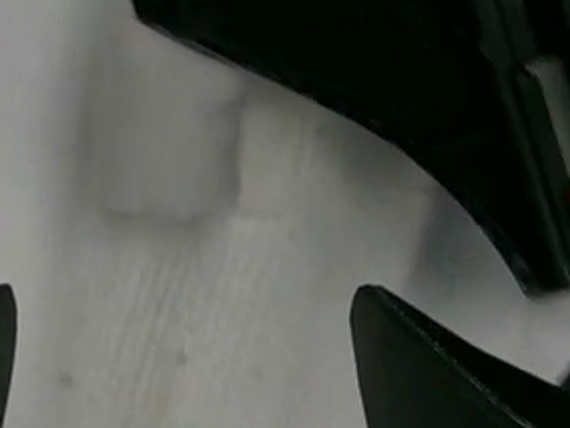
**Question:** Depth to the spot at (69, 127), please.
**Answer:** roughly 8.7 in

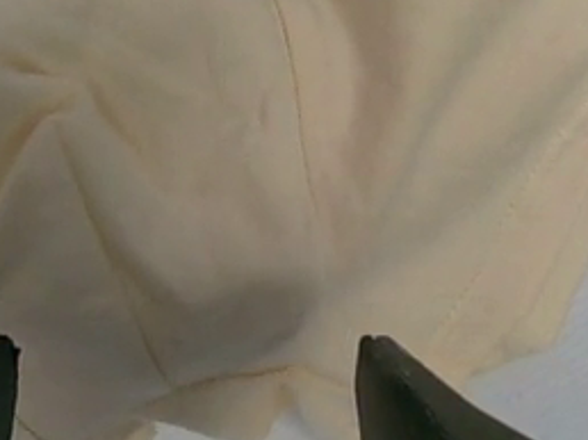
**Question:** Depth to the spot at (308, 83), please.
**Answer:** roughly 6.3 in

